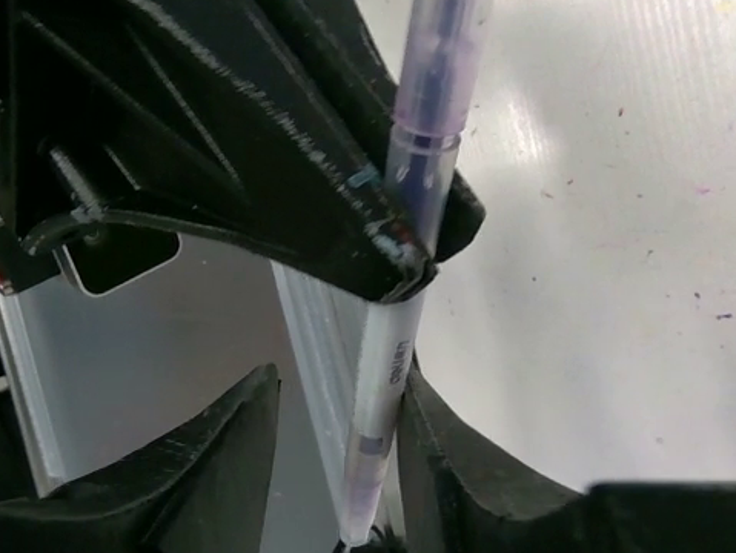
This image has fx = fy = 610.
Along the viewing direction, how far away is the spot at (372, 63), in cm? 9.7cm
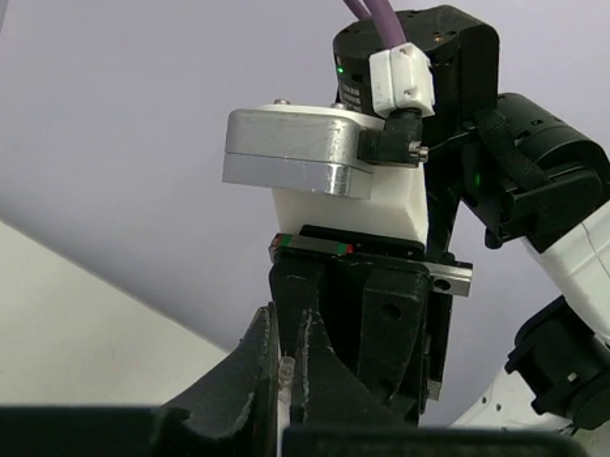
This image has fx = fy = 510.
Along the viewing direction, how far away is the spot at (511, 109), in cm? 29.0cm
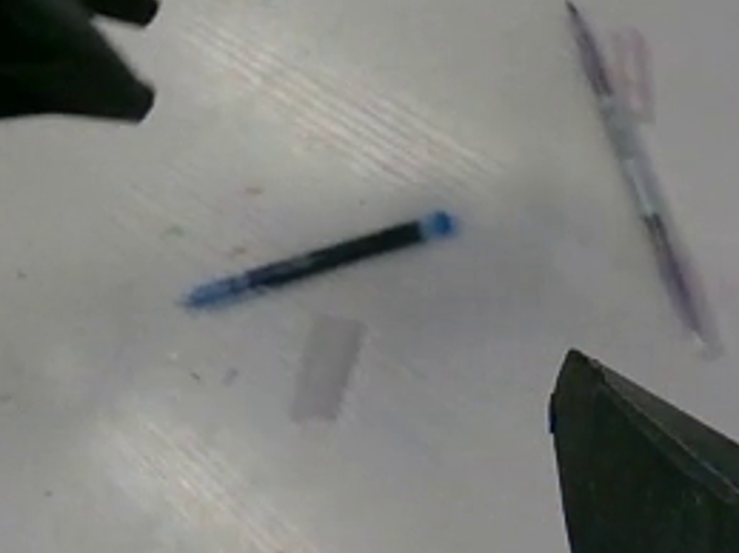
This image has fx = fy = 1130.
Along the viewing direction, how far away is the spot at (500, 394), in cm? 42.9cm
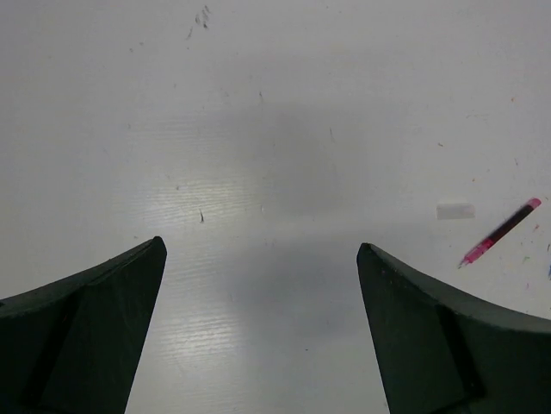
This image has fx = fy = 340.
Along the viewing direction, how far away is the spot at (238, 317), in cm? 34.9cm
